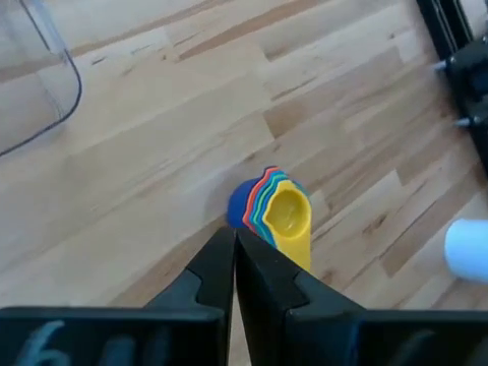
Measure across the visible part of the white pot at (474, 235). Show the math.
Physical size ≈ 9.7 cm
Opposite edges: (486, 220), (486, 283)
Size in pixels = 283 − 220 = 63 px
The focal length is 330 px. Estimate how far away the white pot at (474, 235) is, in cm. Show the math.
Distance from the camera = focal length × physical size ÷ size in pixels = 330 × 9.7 ÷ 63 = 50.8 cm
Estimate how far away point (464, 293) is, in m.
0.55
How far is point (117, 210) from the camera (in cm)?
34.2
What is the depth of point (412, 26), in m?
0.54
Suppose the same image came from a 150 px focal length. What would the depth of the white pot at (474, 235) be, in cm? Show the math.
Distance from the camera = focal length × physical size ÷ size in pixels = 150 × 9.7 ÷ 63 = 23.1 cm
